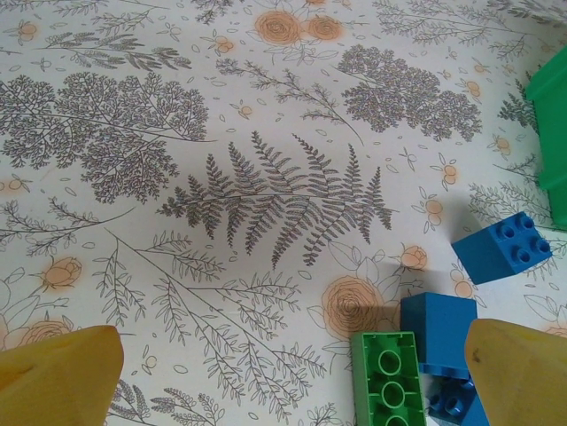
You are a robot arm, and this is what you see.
What's the lateral misalignment of the green brick relative to the jaws in millimetres?
Answer:
53 to the right
remaining TCP advance to the green brick in millimetres? Leave out the unit.
Answer:
58
For the tool to point directly at the green brick, does it move up or down in the camera picture?
Answer:
down
